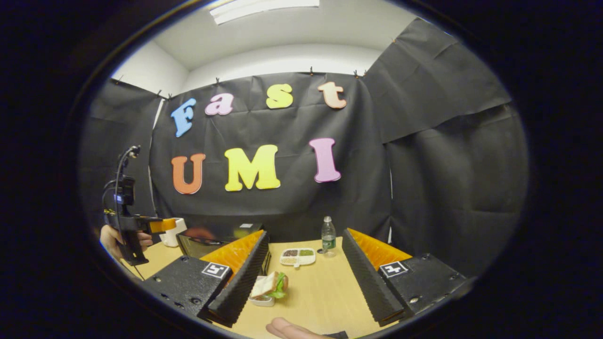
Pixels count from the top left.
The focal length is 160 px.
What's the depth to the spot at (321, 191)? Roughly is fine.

It's roughly 92 centimetres from the lens.

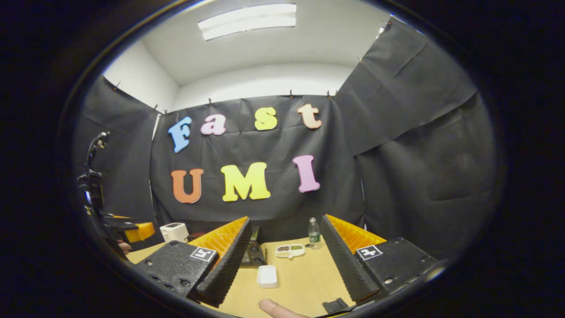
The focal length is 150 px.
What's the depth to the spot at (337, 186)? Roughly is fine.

It's roughly 104 centimetres from the lens.

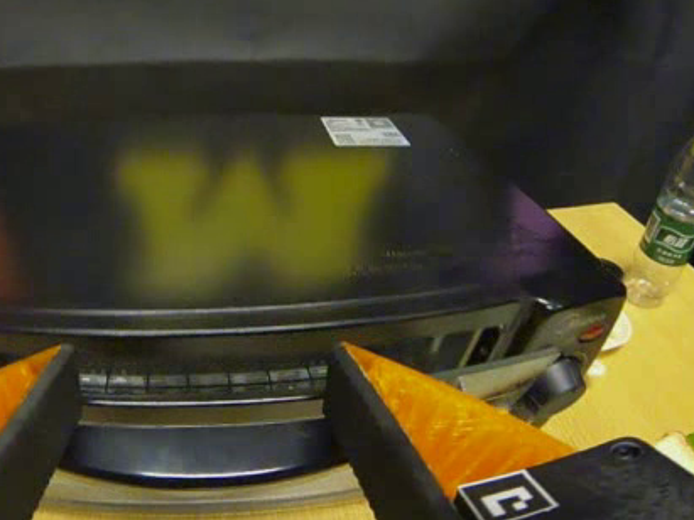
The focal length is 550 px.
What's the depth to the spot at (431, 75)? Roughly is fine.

It's roughly 56 centimetres from the lens.

